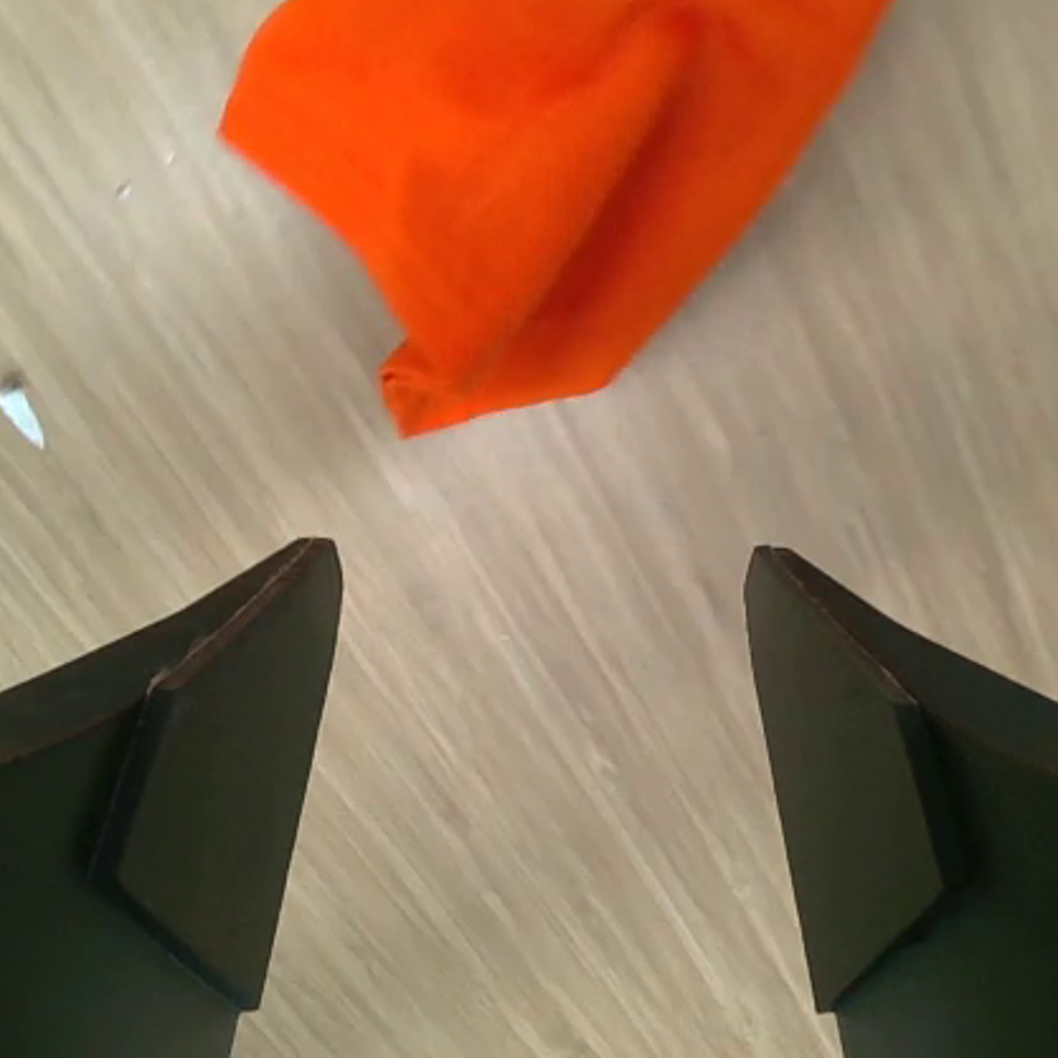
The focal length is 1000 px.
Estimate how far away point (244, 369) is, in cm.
23.7
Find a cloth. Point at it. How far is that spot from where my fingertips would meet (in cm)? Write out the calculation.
Where the fingertips would meet: at (535, 568), depth ≈ 14.9 cm
Cloth: at (554, 62), depth ≈ 19.9 cm
Ahead = object depth - fingertip depth = 19.9 - 14.9 = 5.0 cm
Right of the fingertips ≈ 0.3 cm
Down from the fingertips ≈ -9.6 cm
Straight-line distance = √(ahead² + right² + down²) = √(5.0² + 0.3² + (-9.6)²) = 10.8 cm
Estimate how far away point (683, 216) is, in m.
0.21
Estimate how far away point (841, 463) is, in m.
0.25
